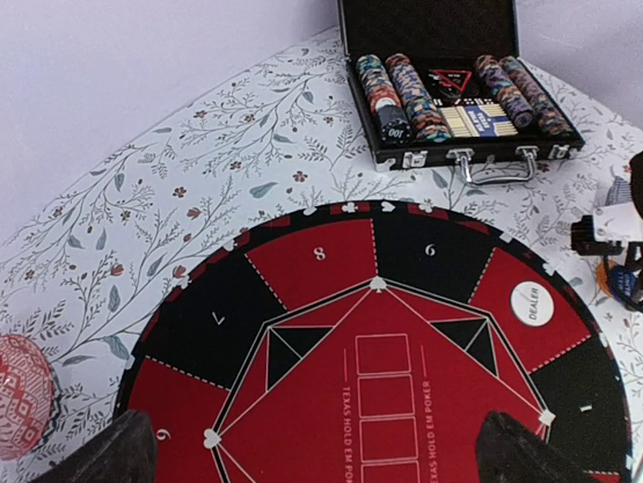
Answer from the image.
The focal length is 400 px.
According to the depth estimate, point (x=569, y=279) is 363 mm from the camera.
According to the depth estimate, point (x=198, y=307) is 355 mm from the camera.
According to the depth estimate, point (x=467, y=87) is 517 mm from the camera.
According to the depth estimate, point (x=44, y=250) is 396 mm from the camera.
